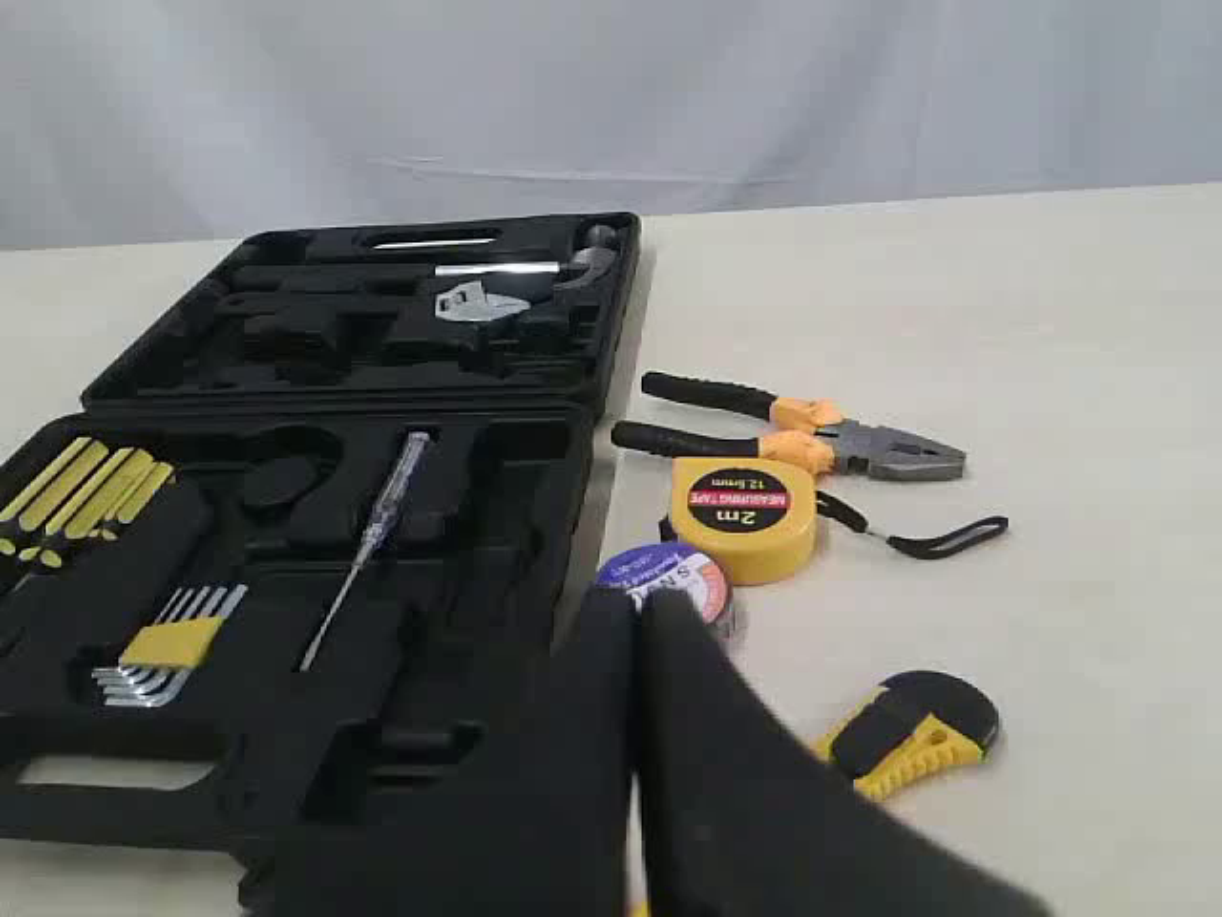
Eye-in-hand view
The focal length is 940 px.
farther from viewpoint the toolbox vs the tape measure seen at (745,511): toolbox
width across the tape measure seen at (745,511) (centimetres): 5.5
